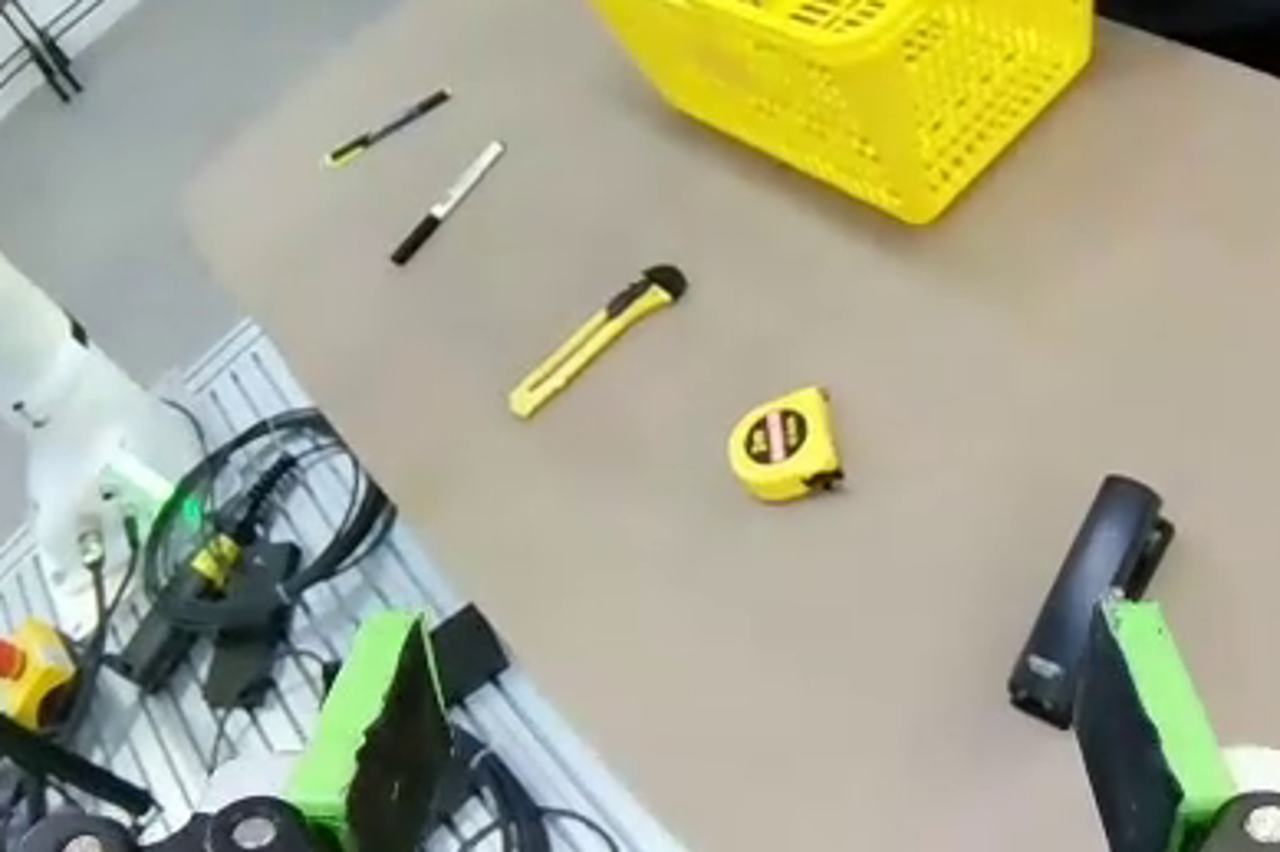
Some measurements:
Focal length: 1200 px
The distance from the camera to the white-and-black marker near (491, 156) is 983 mm.
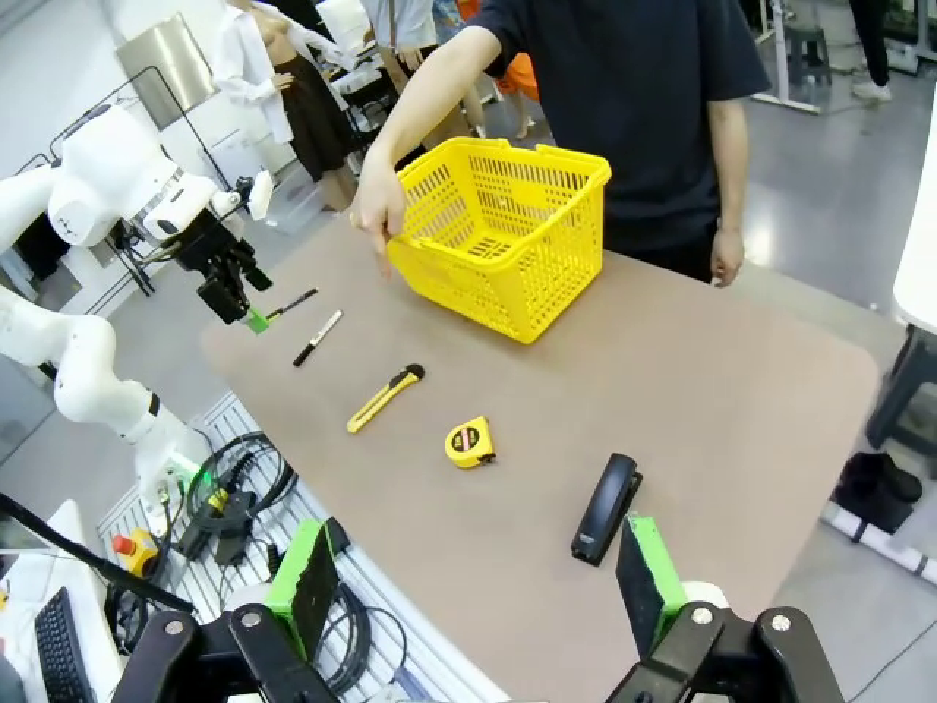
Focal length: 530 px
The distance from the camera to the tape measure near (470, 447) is 656 mm.
